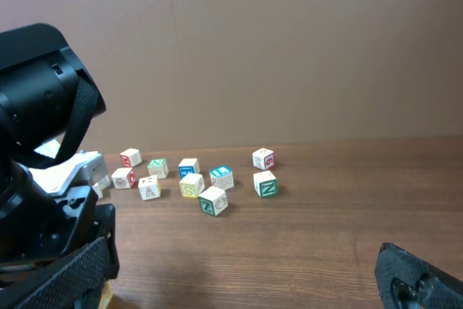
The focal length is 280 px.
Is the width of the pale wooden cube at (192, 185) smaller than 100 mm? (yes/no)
Yes.
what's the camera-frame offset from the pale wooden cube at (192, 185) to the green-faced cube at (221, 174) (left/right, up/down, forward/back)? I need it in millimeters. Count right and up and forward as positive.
[48, 18, 11]
